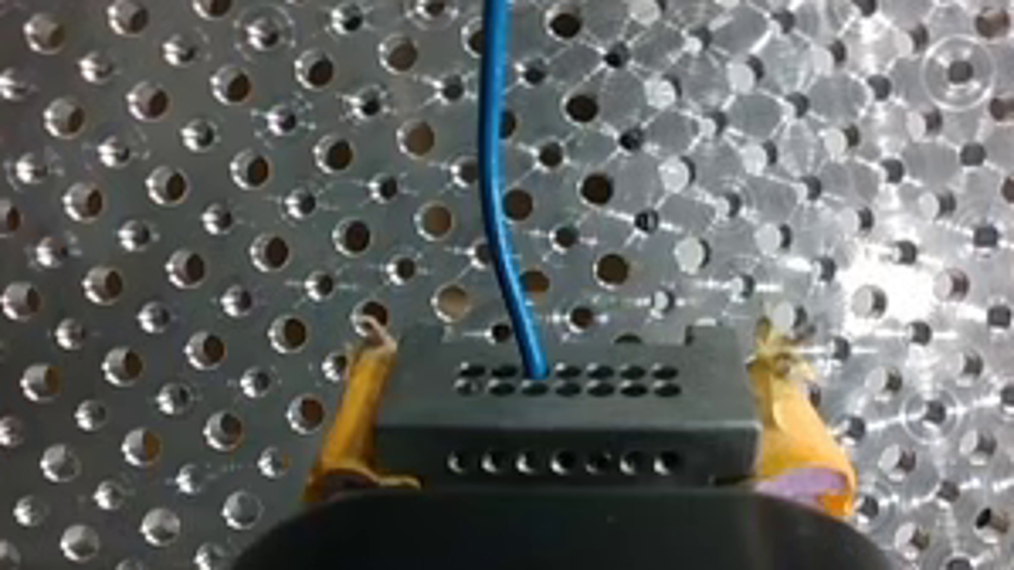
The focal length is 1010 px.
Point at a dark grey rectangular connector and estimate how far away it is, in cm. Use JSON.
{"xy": [639, 415], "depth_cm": 11.1}
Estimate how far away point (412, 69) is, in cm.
24.5
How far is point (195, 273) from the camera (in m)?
0.249
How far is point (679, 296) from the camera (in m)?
0.250
